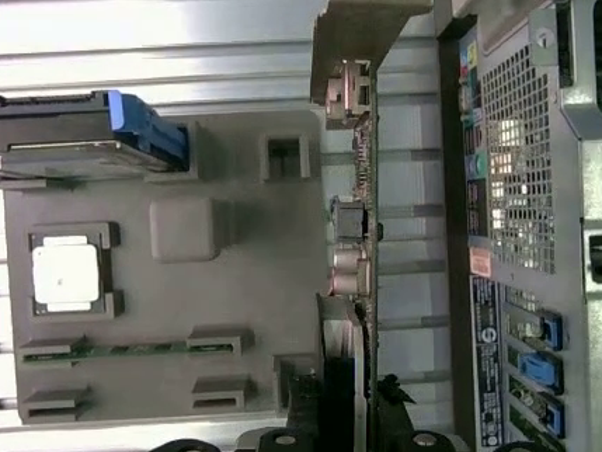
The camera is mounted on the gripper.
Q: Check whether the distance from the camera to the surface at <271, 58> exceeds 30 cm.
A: yes
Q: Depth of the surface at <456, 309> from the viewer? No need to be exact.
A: 38 cm
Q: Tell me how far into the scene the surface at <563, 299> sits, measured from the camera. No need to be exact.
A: 24 cm
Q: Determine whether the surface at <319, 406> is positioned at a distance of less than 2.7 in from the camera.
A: no
